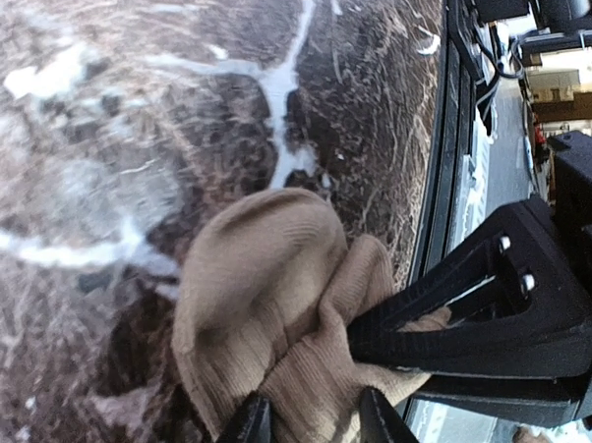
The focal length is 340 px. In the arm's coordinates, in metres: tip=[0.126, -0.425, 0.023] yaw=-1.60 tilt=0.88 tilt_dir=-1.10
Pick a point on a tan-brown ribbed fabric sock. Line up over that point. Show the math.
Tan-brown ribbed fabric sock: at (273, 285)
Spot straight below the gripper: (314, 406)
Error right in the picture ≈ -0.004 m
Error up in the picture ≈ 0.038 m
Picture right, in the arm's axes = (cos(yaw), sin(yaw)) = (cos(-1.60), sin(-1.60)) = (-0.029, -1.000)
Picture up, in the arm's axes = (-sin(yaw), cos(yaw)) = (1.000, -0.029)
Move = error right * picture right + error up * picture up = -0.004 * (-0.029, -1.000) + 0.038 * (1.000, -0.029) = (0.038, 0.003) m
Goal = tip + move = (0.126, -0.425) + (0.038, 0.003) = (0.164, -0.422) m
Length of the move = sqrt(0.038^2 + 0.003^2) = 0.038 m
Lined up before moving (within 0.02 m)? 0.038 >= 0.02, so no
